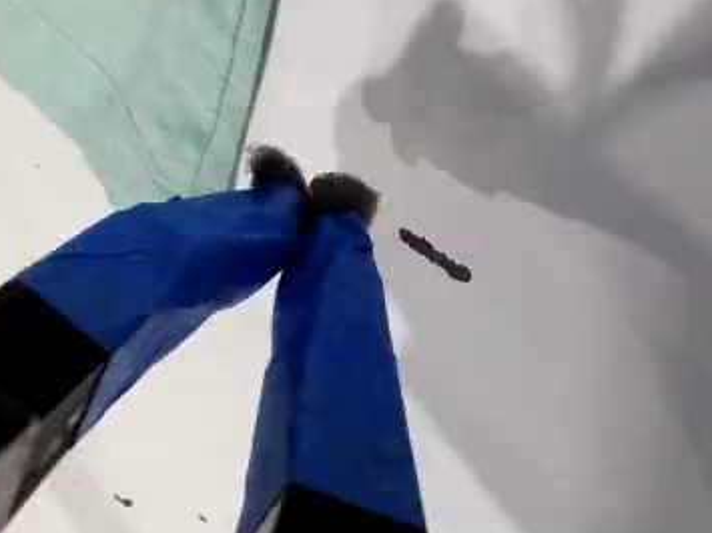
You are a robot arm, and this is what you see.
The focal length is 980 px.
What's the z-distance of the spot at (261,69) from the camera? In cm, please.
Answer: 19.5 centimetres, roughly.
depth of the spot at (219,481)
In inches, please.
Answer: Roughly 9.9 inches.
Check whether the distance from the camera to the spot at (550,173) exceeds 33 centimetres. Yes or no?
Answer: No.
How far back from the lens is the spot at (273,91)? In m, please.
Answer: 0.196 metres or so.
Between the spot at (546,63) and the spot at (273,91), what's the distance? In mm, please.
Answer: About 63 millimetres apart.
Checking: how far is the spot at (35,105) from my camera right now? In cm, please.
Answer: 26.9 centimetres or so.
